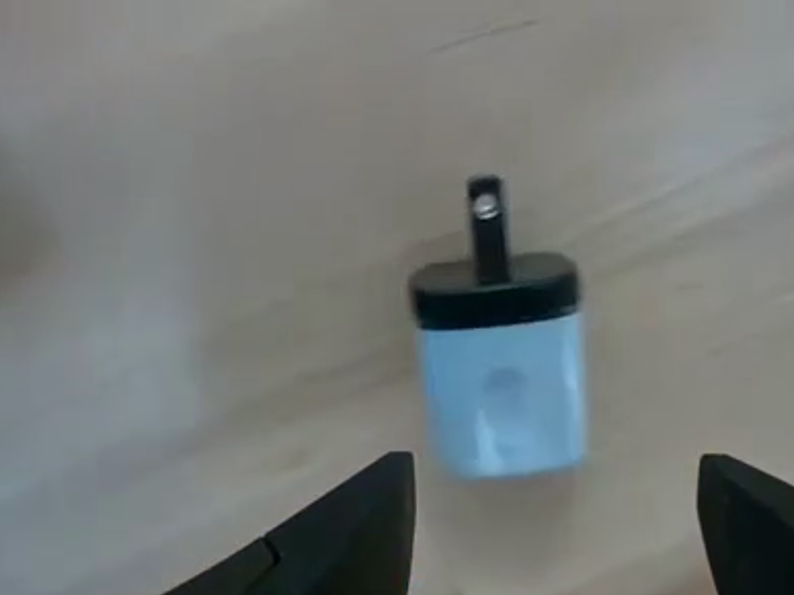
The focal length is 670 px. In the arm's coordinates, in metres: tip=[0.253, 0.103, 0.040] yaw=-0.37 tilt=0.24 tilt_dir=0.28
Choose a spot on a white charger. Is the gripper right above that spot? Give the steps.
White charger: at (501, 370)
Where the gripper would land: (541, 472)
Offset right in the image ≈ -0.007 m
Offset up in the image ≈ 0.019 m
Image right, in the arm's axes = (cos(yaw), sin(yaw)) = (cos(-0.37), sin(-0.37)) = (0.932, -0.362)
Image up, in the arm's axes = (-sin(yaw), cos(yaw)) = (0.362, 0.932)
Move = offset right × image right + offset up × image up = -0.007 × (0.932, -0.362) + 0.019 × (0.362, 0.932) = (0.000, 0.020) m
New position = tip + move = (0.253, 0.103) + (0.000, 0.020) = (0.253, 0.123) m
Distance to move = √(0.000² + 0.020²) = 0.02000 m
Lined up (within 0.02 m)? 0.02000 ≥ 0.02, so no
